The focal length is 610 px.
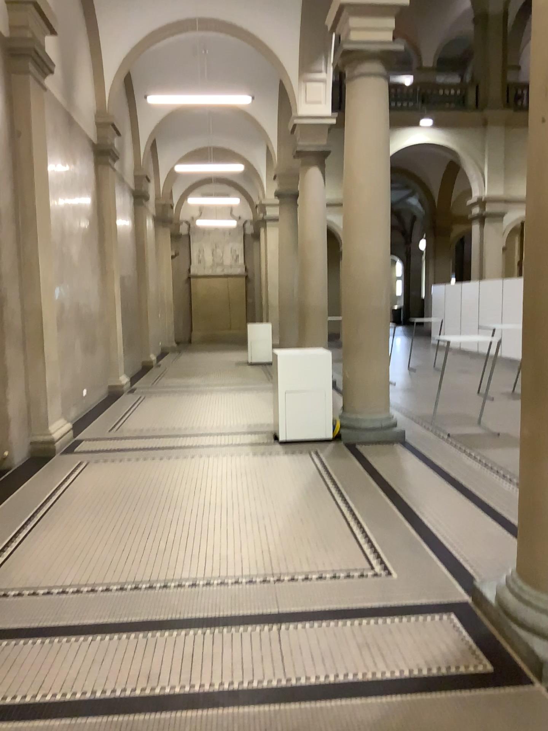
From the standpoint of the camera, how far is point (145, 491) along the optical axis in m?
4.89

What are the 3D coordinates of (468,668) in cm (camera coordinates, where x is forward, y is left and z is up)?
(252, -81, -129)

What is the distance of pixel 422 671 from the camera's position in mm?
2523

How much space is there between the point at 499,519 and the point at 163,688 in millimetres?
2663

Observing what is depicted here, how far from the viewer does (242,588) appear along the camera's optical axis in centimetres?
329

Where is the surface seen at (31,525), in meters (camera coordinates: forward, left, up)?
(4.22, 1.67, -1.16)

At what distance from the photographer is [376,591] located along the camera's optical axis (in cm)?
323

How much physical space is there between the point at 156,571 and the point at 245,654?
3.28 ft

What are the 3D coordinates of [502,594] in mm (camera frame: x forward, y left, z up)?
(2834, -1070, -1102)

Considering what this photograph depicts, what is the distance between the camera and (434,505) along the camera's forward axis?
14.6 feet

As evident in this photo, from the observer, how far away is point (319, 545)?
3832 millimetres

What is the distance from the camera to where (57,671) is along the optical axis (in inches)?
102

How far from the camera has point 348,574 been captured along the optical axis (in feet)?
11.3

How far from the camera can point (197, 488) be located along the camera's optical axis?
16.3ft

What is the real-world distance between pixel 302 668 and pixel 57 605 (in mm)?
1378
